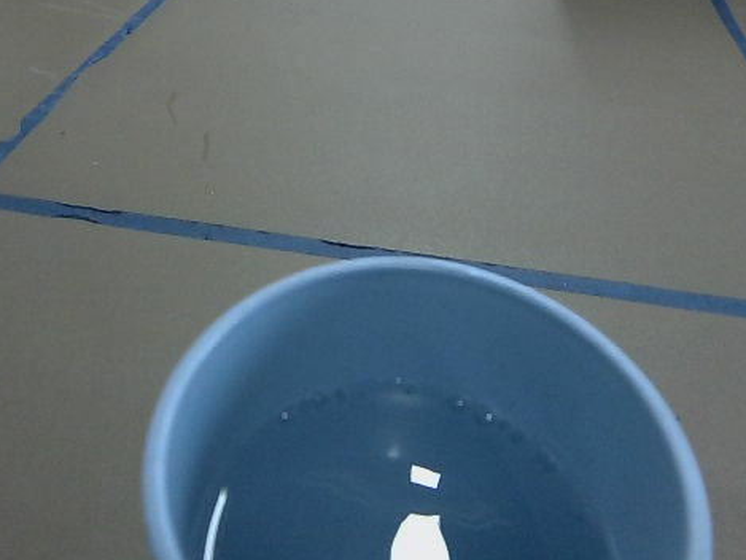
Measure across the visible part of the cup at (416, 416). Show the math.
Actual span ≈ 8.0 cm
Edge pixels: (153, 416), (675, 416)
Apparent span = 675 - 153 = 522 px
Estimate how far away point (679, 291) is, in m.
0.295
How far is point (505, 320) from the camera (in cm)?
13.5
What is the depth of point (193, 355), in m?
0.119
